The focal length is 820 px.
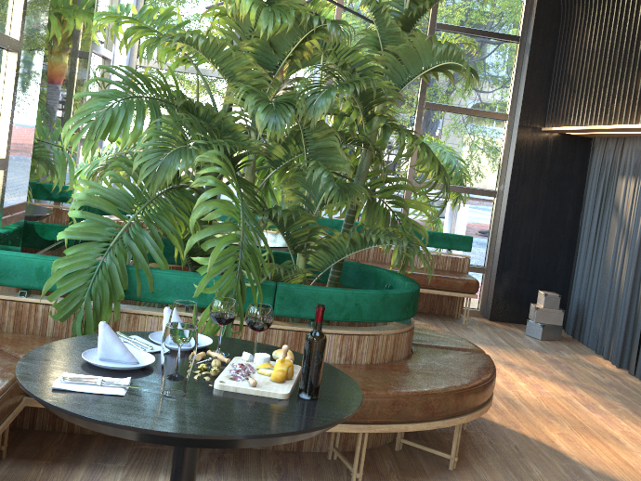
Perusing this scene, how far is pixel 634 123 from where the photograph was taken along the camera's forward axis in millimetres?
6324

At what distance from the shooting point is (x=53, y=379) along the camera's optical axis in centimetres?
252

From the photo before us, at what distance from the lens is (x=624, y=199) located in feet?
24.1

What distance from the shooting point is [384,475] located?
4.07 meters

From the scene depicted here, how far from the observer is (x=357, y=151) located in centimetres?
485

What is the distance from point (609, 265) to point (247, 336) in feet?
15.0

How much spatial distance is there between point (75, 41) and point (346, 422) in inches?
101

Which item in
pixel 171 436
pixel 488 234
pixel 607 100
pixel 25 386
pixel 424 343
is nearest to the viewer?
pixel 171 436

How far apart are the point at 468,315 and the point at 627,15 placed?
3.18 meters

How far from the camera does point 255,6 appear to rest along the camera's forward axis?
406 centimetres

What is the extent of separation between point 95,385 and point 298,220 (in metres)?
2.22

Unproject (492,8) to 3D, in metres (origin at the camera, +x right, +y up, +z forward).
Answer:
(1.78, 2.40, 8.36)

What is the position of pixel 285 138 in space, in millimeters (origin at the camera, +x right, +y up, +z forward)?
(-196, 573, 4629)

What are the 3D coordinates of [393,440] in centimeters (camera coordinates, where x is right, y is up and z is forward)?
(41, -110, 458)

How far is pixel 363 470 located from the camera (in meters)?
4.11

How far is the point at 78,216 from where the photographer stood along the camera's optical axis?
3.94m

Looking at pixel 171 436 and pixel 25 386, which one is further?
pixel 25 386

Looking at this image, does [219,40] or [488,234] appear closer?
[219,40]

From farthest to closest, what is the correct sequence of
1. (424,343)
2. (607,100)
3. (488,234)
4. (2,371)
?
(488,234) → (607,100) → (424,343) → (2,371)

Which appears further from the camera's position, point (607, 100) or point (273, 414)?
point (607, 100)

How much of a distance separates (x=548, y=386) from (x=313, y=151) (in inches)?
112

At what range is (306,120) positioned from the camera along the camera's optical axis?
4.15 m

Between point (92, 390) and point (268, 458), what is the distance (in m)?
1.83
